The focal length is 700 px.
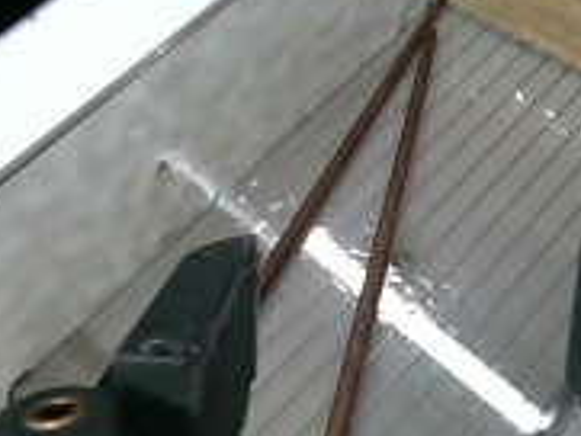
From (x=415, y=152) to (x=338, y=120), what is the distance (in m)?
0.035

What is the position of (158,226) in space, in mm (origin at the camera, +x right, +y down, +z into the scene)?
(-47, 3, 261)

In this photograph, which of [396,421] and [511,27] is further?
[511,27]

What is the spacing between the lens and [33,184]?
212 millimetres

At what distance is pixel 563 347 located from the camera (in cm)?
21.7

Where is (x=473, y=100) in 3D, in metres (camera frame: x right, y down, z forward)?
(0.074, -0.047, 0.276)

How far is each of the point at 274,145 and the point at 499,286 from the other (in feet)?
0.344

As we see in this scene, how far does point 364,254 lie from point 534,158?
0.246 ft

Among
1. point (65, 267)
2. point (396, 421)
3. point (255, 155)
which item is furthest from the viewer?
point (255, 155)

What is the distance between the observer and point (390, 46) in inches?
11.77

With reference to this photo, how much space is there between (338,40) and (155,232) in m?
0.104

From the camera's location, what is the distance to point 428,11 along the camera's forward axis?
30.5 centimetres

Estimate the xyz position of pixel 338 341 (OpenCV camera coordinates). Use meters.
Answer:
(0.017, 0.042, 0.235)

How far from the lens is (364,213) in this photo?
258 millimetres

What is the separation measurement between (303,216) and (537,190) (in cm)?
8.7

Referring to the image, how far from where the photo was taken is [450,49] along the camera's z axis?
0.292 metres

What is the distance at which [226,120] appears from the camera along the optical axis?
25.7 cm

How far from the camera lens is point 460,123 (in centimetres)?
27.2

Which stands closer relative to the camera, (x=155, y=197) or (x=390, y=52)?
(x=155, y=197)

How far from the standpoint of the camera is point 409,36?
300mm

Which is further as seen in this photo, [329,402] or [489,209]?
[489,209]

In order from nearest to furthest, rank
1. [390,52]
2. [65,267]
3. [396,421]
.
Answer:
[396,421], [65,267], [390,52]

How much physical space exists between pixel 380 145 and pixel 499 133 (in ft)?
0.152
